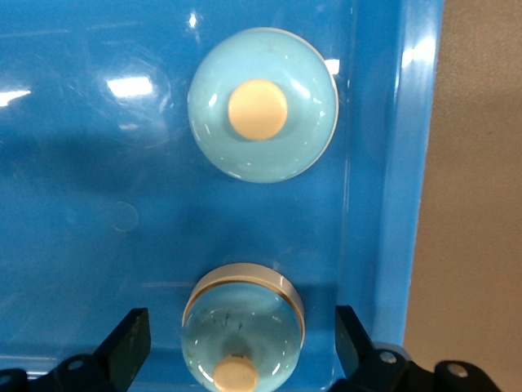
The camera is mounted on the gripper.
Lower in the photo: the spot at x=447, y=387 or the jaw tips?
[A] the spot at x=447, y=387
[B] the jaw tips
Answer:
A
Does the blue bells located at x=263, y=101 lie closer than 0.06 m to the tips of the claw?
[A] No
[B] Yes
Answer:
A
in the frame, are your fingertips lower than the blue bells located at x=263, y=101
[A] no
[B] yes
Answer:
B
